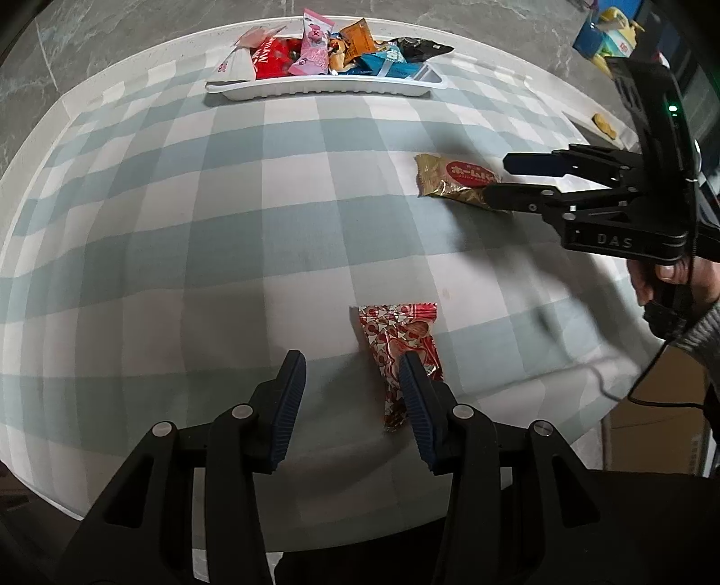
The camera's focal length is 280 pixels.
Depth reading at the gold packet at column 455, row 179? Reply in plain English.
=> The gold packet at column 455, row 179 is at a depth of 21.3 centimetres.
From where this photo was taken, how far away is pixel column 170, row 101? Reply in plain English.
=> From the lens, pixel column 170, row 101 is about 26.1 centimetres away.
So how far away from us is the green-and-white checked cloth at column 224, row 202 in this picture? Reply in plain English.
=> Looking through the camera, the green-and-white checked cloth at column 224, row 202 is about 19.4 centimetres away.
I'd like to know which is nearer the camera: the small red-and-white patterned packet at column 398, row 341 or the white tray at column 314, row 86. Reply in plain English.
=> Looking at the small red-and-white patterned packet at column 398, row 341 and the white tray at column 314, row 86, the camera sits closer to the small red-and-white patterned packet.
